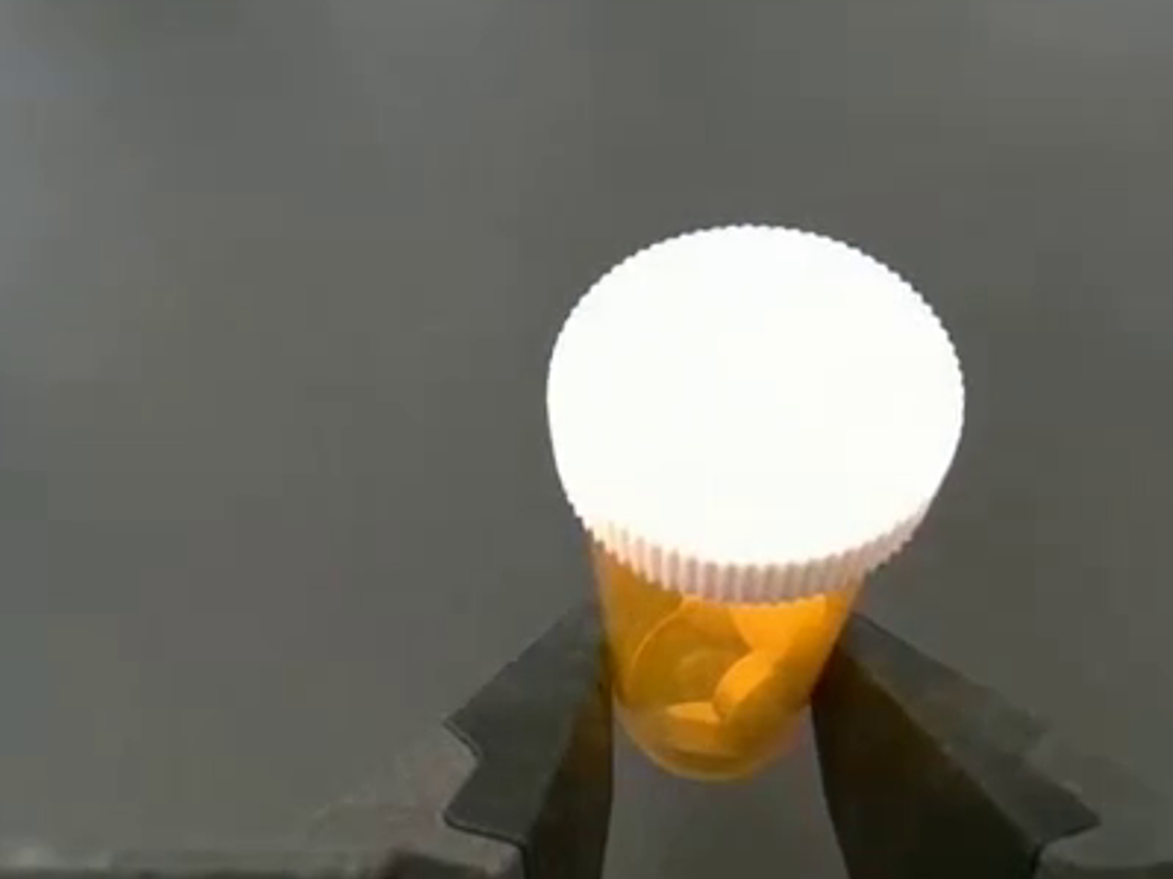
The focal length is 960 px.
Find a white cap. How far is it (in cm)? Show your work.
Location: (751, 377)
Opposite edges: (551, 414), (962, 414)
Apparent span = 962 − 551 = 411 px
Physical span ≈ 2.8 cm
Distance from the camera = focal length × physical span / apparent span = 960 × 2.8 / 411 = 6.5 cm
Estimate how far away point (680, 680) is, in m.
0.085
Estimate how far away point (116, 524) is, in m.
0.188
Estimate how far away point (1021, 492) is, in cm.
17.8
